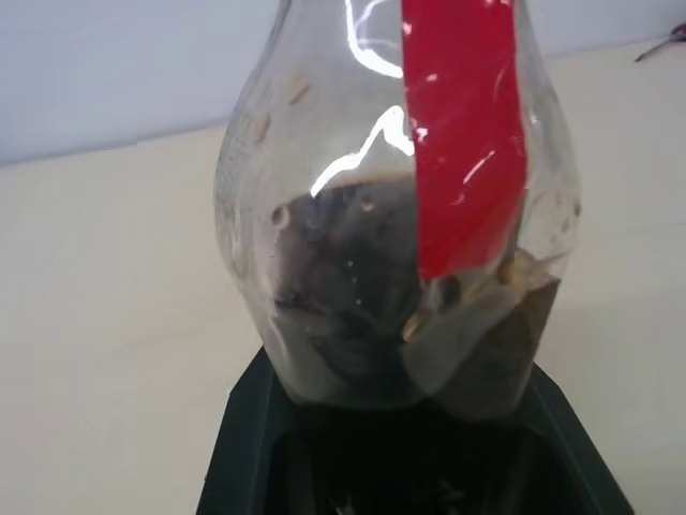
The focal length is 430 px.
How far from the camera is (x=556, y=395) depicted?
0.238ft

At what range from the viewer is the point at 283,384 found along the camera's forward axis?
65 mm

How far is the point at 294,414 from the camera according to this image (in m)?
0.063

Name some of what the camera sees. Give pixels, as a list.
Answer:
- drink (375,279)
